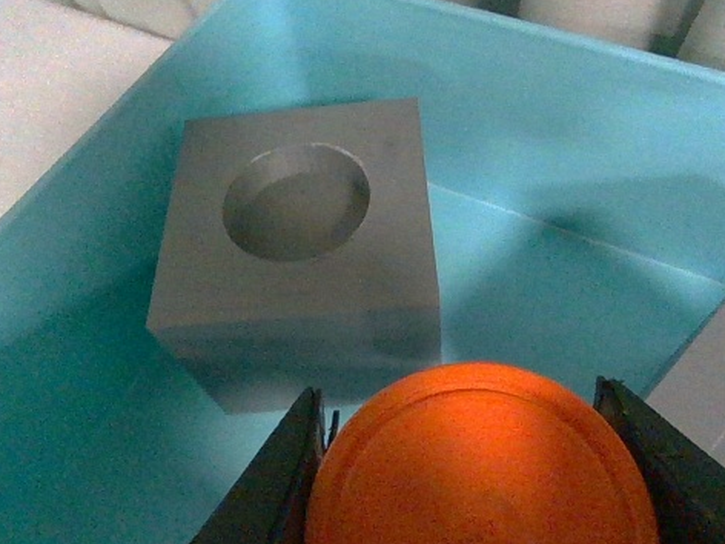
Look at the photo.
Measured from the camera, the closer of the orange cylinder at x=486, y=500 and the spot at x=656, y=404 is the orange cylinder at x=486, y=500.
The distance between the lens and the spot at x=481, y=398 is 85 mm.
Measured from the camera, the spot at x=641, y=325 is 263 mm away.
